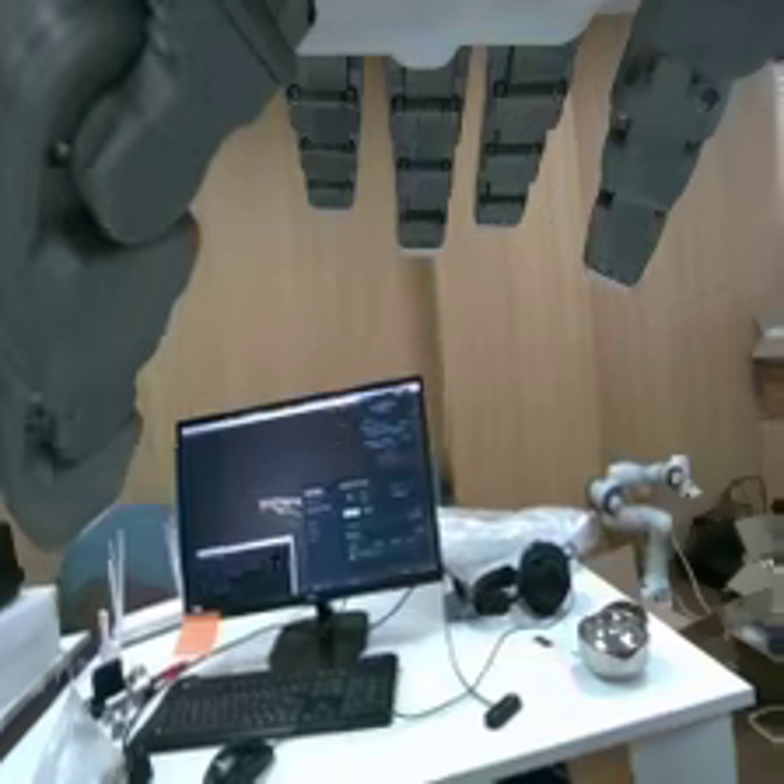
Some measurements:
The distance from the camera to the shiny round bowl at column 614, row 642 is 30.8 in.
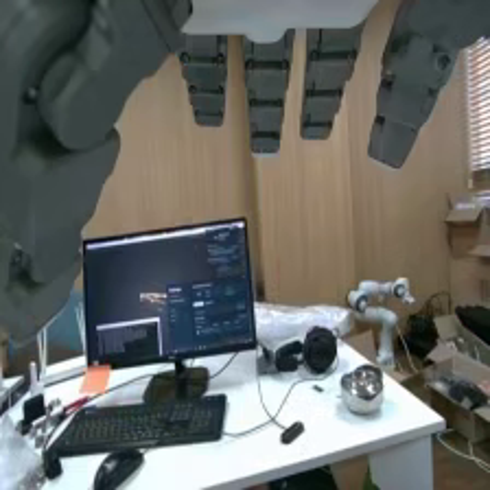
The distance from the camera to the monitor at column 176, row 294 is 38.9 in.
